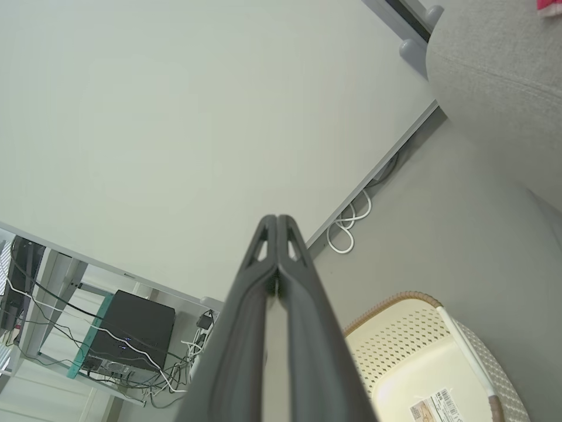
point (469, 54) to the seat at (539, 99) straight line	0.109 m
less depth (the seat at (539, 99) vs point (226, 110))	the seat at (539, 99)
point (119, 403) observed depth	2.318 m
